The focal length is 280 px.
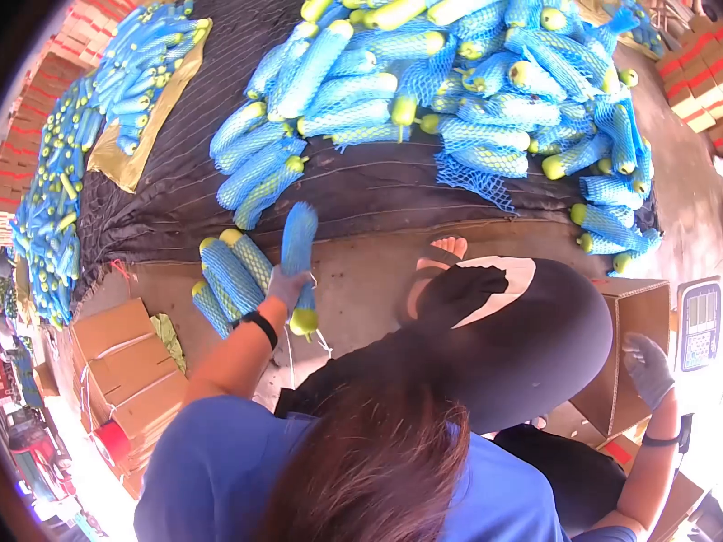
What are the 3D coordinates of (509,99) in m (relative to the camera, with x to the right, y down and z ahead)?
(0.314, -0.384, 0.460)

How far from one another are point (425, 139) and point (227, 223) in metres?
0.599

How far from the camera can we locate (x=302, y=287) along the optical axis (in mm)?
556

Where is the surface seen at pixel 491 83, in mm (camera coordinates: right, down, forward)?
(258, -397, 434)

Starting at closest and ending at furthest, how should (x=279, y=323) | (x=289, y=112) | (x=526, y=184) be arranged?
(x=279, y=323), (x=289, y=112), (x=526, y=184)

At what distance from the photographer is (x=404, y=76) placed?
546 mm

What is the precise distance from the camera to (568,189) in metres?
0.619

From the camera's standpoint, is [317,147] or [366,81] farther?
[317,147]

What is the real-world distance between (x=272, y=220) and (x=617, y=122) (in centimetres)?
102.2

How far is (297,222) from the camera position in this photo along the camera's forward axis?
59.9 cm

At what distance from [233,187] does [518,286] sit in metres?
0.686

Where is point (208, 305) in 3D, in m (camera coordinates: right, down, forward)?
(-0.440, 0.095, 0.703)

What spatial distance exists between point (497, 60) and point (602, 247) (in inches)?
22.24

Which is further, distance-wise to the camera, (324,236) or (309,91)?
(324,236)

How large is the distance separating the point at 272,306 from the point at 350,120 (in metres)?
0.475

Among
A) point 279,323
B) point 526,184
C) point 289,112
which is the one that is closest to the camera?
point 279,323

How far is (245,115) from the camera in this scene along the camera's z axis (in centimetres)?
63.7

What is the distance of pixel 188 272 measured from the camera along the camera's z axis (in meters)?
0.775

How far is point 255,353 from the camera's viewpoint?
429 millimetres

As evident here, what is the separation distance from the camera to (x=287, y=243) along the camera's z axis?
0.598 metres

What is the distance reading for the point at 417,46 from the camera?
0.486 metres

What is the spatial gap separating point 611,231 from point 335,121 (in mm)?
798

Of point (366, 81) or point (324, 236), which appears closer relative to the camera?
point (366, 81)
